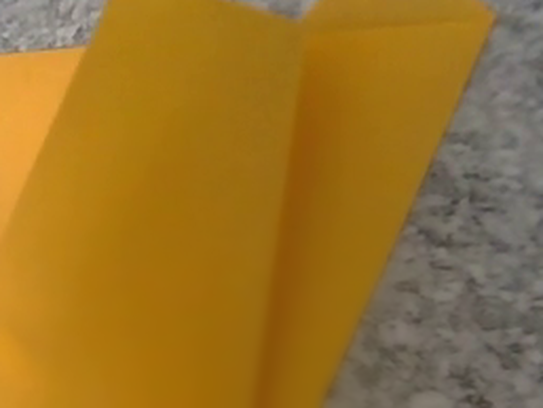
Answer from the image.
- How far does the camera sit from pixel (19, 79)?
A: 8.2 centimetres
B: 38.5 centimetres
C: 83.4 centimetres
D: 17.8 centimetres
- A
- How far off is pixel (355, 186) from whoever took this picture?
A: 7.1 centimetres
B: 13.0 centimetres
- A
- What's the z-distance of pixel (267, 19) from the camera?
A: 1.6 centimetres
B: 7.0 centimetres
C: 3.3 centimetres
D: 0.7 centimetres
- B
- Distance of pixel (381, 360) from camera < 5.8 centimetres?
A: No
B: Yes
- A
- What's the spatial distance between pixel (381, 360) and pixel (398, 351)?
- 0.2 centimetres.
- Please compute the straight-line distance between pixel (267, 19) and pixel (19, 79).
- 2.8 centimetres.
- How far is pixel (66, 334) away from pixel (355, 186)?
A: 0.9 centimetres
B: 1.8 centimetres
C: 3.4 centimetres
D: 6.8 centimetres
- C
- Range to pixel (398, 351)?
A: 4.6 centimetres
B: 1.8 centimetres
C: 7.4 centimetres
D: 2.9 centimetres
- C
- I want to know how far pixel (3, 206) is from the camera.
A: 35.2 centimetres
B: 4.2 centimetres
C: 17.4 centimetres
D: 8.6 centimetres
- D
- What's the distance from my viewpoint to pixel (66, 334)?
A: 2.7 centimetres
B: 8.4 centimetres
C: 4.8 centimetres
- B
